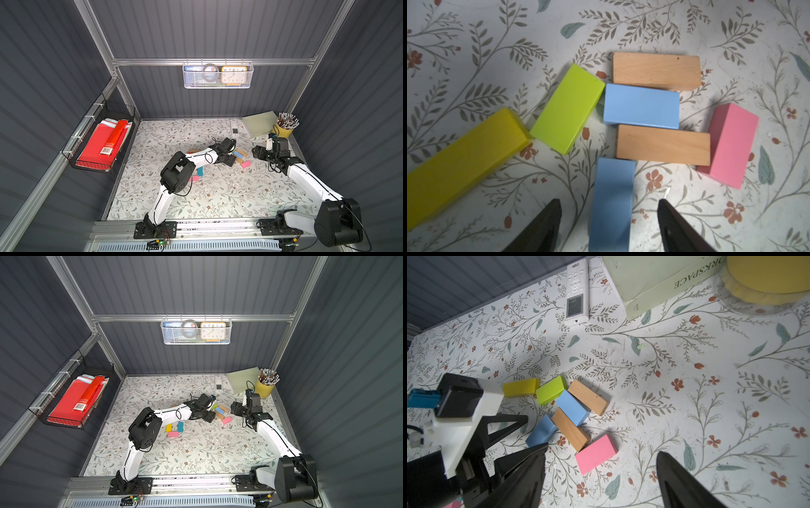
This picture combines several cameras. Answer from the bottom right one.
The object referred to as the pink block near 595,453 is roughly 6.4 centimeters long.
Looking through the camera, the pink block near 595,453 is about 21.1 centimeters away.
